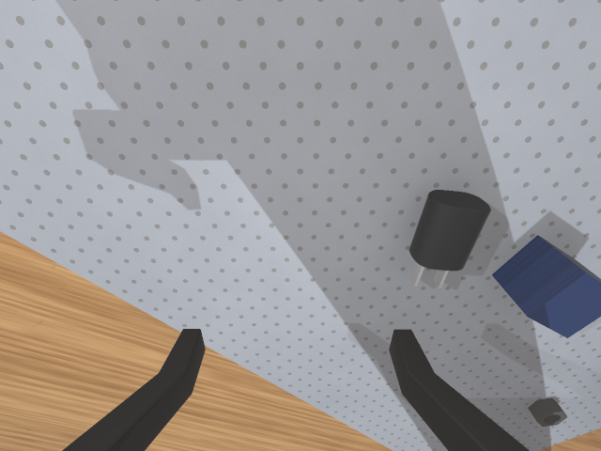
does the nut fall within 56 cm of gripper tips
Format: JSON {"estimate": true}
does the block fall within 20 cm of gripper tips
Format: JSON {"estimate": true}
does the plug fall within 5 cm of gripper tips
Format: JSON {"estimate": false}
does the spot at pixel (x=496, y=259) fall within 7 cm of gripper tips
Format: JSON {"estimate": false}
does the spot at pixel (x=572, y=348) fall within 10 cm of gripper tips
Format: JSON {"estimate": false}
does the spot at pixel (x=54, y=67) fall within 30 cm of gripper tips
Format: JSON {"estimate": true}
